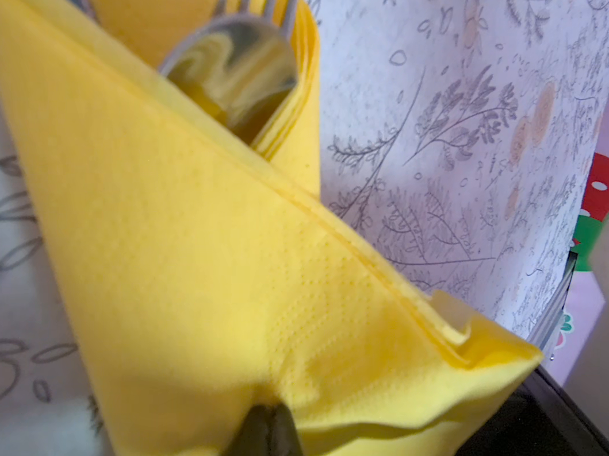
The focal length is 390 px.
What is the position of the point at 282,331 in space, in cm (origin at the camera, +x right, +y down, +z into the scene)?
(-0.5, 2.0, 8.3)

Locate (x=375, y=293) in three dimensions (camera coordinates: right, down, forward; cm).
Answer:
(1.5, 1.3, 8.6)

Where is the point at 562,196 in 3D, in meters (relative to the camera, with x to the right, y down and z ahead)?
(0.234, -0.029, 0.375)

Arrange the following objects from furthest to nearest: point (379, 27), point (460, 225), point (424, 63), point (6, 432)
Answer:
point (460, 225), point (424, 63), point (379, 27), point (6, 432)

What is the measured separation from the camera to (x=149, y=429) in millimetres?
75

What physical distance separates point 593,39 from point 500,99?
186 mm

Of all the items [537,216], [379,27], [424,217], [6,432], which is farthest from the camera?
[537,216]

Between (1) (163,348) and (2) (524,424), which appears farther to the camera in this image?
(2) (524,424)

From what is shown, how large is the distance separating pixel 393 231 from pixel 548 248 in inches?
12.64

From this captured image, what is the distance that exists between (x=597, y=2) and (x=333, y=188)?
0.301 m

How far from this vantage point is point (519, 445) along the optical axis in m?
0.134

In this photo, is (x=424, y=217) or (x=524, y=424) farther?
(x=424, y=217)

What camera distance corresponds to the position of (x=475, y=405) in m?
0.122

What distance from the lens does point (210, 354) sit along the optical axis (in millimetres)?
75

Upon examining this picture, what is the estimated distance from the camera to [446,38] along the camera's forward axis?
136 millimetres

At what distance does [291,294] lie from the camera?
80 mm

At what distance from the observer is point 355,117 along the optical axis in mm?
109

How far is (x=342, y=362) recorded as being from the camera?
0.304ft

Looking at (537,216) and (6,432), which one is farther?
(537,216)

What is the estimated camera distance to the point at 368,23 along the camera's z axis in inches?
4.03

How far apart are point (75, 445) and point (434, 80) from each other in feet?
0.462

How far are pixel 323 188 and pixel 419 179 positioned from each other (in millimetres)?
58
